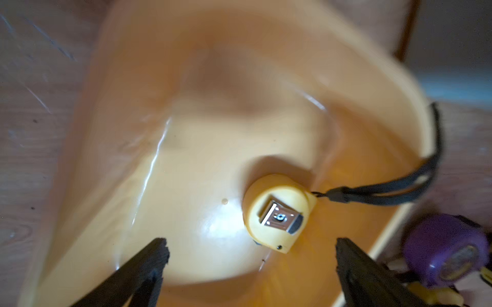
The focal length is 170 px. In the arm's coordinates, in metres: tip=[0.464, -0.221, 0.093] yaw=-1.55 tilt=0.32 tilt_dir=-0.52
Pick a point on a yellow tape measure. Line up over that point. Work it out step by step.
Yellow tape measure: at (278, 212)
Where the gripper would land: (235, 194)
Gap right in the image: about 0.033 m
Gap up in the image: about -0.007 m
Image right, in the arm's axes = (cos(yaw), sin(yaw)) = (cos(-1.55), sin(-1.55)) = (0.021, -1.000)
Image up, in the arm's axes = (-sin(yaw), cos(yaw)) = (1.000, 0.021)
Move = gap right * image right + gap up * image up = 0.033 * (0.021, -1.000) + (-0.007) * (1.000, 0.021) = (-0.006, -0.033) m
New position = tip + move = (0.464, -0.221) + (-0.006, -0.033) = (0.458, -0.254) m
Distance to move = sqrt((-0.006)^2 + (-0.033)^2) = 0.034 m
Already lined up (within 0.02 m)? 0.034 >= 0.02, so no
